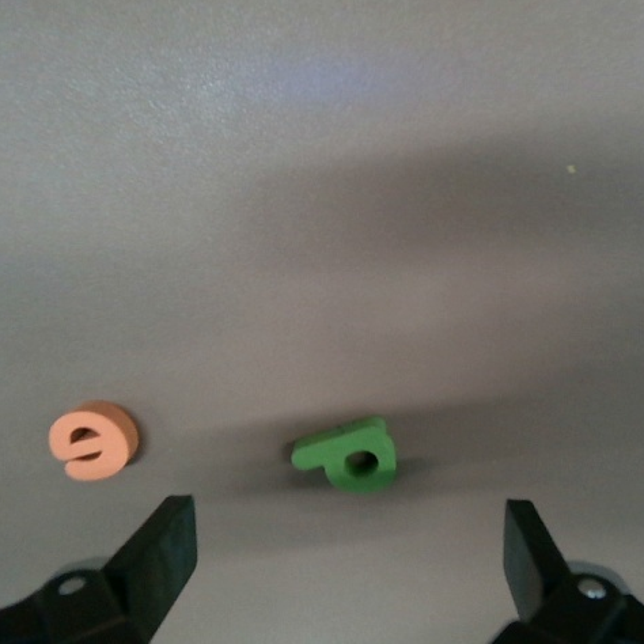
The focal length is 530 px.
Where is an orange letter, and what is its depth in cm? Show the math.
Pixel: (94, 436)
Opposite edges: (66, 461), (128, 416)
Apparent size = sqrt((128 - 66)**2 + (461 - 416)**2) = 77 px
Physical size ~ 2.5 cm
Distance from the camera = focal length * physical size / apparent size = 530 * 2.5 / 77 = 17.2 cm
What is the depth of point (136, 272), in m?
0.162
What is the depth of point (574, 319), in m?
0.169
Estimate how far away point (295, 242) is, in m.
0.160
